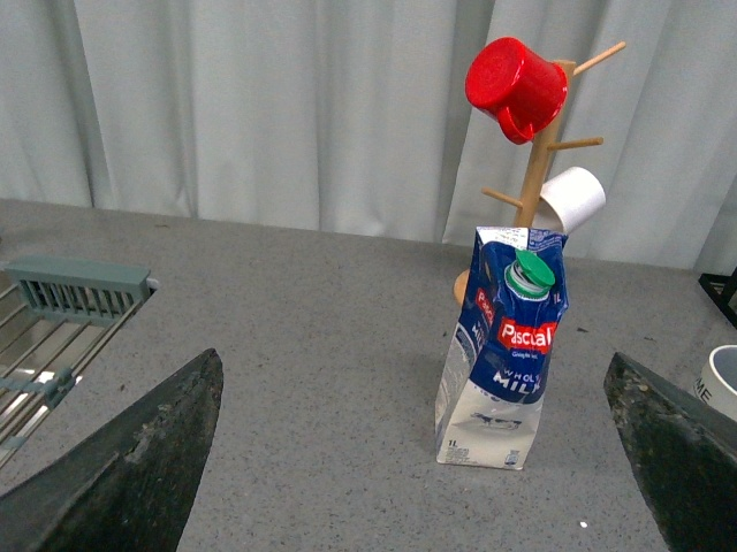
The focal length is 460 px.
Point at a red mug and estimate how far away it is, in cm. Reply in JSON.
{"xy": [518, 86], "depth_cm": 40.1}
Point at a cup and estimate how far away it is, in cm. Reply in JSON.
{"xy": [571, 196], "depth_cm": 51.5}
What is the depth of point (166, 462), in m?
0.077
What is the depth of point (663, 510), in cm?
8.3
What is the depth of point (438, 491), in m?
0.376
